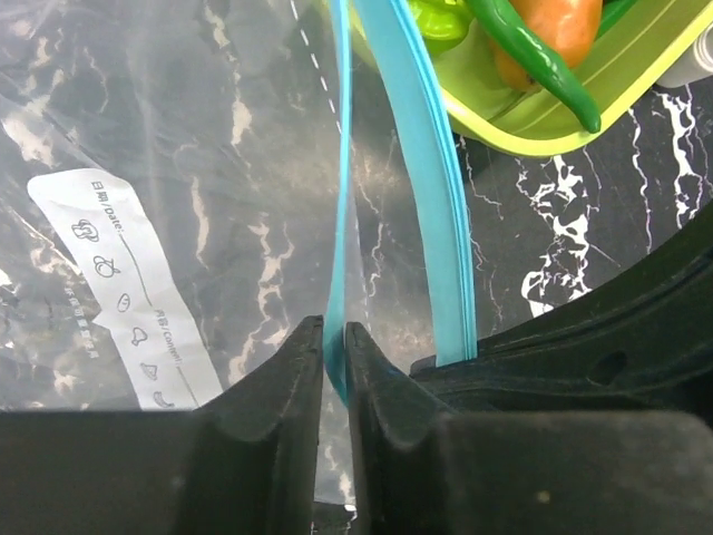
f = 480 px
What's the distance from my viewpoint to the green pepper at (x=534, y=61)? 267 mm
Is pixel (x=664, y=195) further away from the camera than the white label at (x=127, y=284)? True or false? true
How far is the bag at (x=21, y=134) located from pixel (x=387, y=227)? 234 mm
